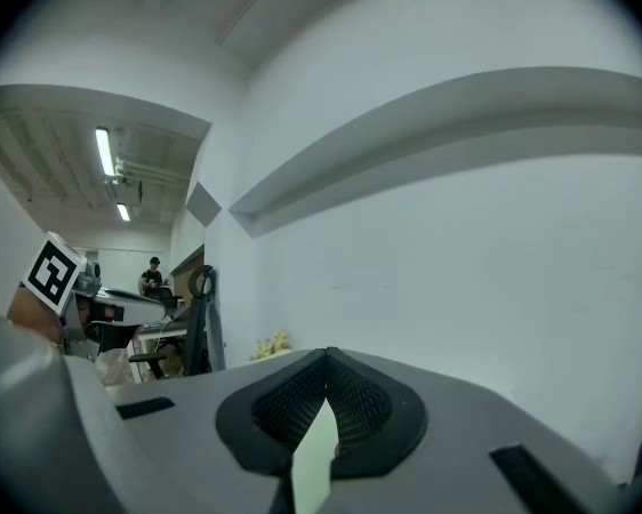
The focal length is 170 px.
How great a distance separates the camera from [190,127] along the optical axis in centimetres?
88.2

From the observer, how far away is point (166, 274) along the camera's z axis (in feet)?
13.12

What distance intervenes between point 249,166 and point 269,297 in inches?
25.22

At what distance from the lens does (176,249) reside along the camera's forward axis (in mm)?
2827

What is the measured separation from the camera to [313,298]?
63.5cm

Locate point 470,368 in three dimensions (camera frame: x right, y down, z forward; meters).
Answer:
(0.362, 0.268, 0.290)

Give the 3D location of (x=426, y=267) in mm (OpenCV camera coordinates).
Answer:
(267, 26, 394)

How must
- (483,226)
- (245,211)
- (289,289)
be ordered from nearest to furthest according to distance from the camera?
(483,226) → (289,289) → (245,211)

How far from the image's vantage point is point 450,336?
0.34 metres

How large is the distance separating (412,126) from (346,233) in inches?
14.90

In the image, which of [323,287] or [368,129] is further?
[323,287]

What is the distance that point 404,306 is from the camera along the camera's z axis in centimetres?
42.2

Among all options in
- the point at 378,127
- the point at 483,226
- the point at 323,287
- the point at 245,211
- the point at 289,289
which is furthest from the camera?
the point at 245,211

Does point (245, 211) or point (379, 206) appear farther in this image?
point (245, 211)

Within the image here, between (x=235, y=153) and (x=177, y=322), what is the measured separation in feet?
4.45

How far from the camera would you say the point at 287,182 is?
0.67 metres

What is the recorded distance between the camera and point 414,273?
1.359ft

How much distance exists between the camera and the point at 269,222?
871mm

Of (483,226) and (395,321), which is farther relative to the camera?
(395,321)

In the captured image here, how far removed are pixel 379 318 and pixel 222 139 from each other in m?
1.24

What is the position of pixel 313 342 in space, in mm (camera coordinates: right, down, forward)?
(-30, 327, 620)

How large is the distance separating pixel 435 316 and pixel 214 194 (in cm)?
109.2

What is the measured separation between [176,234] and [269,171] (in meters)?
3.69
